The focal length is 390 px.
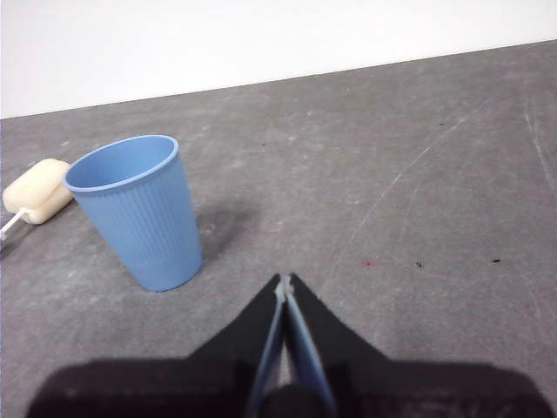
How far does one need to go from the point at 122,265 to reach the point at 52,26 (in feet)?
2.014

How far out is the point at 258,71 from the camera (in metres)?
0.744

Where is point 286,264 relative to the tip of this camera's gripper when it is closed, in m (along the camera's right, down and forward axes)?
(0.001, 0.020, 0.186)

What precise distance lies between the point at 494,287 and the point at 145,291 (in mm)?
261

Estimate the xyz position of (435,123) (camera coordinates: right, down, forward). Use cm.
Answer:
(18.2, -10.3, 47.9)

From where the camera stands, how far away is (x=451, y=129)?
1.503ft

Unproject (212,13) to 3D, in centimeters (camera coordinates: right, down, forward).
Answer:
(-12.7, -34.0, 69.0)

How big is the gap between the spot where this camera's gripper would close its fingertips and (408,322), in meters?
0.151

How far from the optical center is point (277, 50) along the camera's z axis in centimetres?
71.7

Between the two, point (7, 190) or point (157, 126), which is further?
point (157, 126)

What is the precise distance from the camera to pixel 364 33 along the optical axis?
683 millimetres

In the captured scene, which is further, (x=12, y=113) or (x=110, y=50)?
(x=12, y=113)

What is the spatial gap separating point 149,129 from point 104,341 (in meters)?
0.443

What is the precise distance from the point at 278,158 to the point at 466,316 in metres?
0.294

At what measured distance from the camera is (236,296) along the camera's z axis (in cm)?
30.0

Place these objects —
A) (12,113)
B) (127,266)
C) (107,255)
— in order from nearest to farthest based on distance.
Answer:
(127,266) → (107,255) → (12,113)

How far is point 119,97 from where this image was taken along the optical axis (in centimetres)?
80.7

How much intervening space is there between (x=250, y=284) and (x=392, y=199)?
0.154 metres

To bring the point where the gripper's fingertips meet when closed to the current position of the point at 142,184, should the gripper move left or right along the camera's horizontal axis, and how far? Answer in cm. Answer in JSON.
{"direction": "left", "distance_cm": 9.4}

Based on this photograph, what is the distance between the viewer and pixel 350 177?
1.355 feet

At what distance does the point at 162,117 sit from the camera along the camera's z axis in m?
0.689

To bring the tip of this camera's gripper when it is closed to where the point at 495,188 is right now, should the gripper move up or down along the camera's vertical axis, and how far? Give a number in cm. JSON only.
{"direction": "up", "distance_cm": 4.3}

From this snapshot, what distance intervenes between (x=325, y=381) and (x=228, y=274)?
0.255m

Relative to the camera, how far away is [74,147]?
640 millimetres

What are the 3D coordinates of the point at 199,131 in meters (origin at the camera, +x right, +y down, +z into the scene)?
(-0.132, -0.118, 0.605)

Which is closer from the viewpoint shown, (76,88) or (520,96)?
(520,96)

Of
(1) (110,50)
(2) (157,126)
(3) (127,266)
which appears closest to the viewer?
(3) (127,266)
